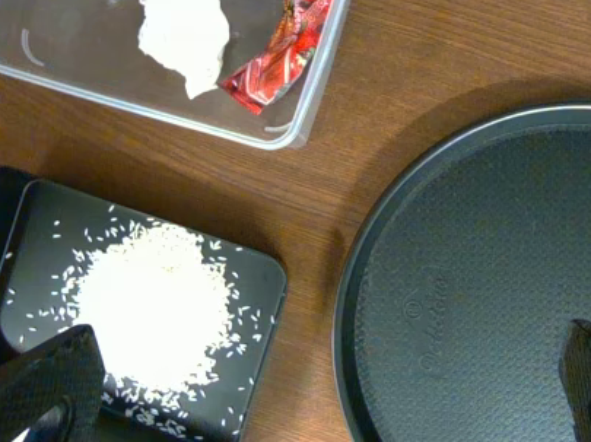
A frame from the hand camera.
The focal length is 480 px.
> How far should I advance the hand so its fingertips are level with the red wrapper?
Roughly 0.303 meters.
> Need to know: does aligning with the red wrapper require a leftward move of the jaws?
Yes.
